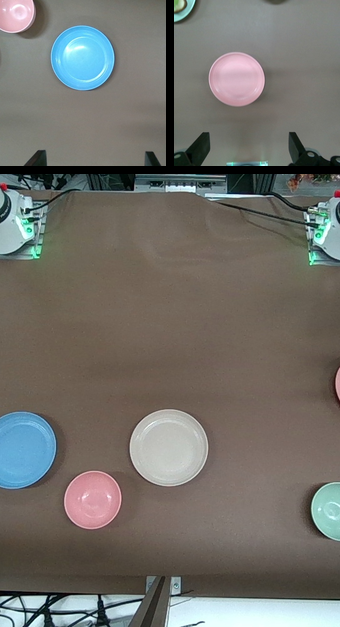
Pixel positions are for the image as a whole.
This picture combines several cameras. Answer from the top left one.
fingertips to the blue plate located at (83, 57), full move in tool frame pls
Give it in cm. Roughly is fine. 7 centimeters left; 13 centimeters up; 39 centimeters forward
